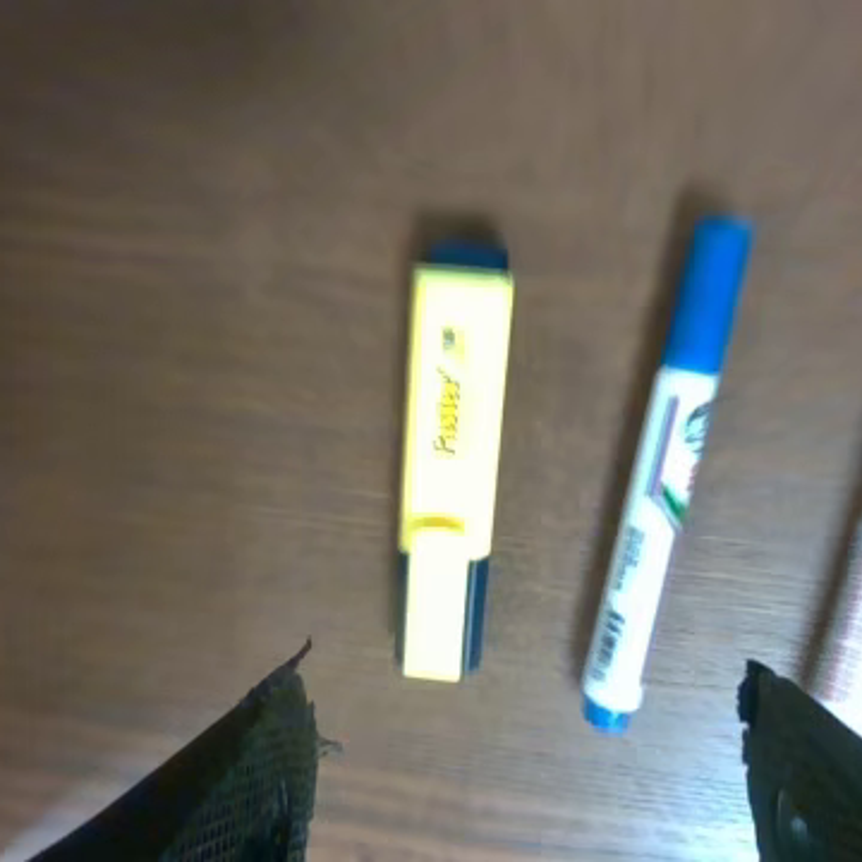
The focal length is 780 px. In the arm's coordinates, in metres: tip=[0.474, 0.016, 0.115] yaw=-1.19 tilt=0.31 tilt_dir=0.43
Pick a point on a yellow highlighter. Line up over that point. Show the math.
Yellow highlighter: at (463, 286)
Going straight down, the gripper lands at: (543, 497)
Offset right in the image ≈ -0.021 m
Offset up in the image ≈ 0.058 m
Image right, in the arm's axes = (cos(yaw), sin(yaw)) = (cos(-1.19), sin(-1.19)) = (0.372, -0.928)
Image up, in the arm's axes = (-sin(yaw), cos(yaw)) = (0.928, 0.372)
Move = offset right × image right + offset up × image up = -0.021 × (0.372, -0.928) + 0.058 × (0.928, 0.372) = (0.046, 0.041) m
New position = tip + move = (0.474, 0.016) + (0.046, 0.041) = (0.520, 0.057) m
Length of the move = √(0.046² + 0.041²) = 0.062 m
Lined up before moving (within 0.02 m)? 0.062 ≥ 0.02, so no
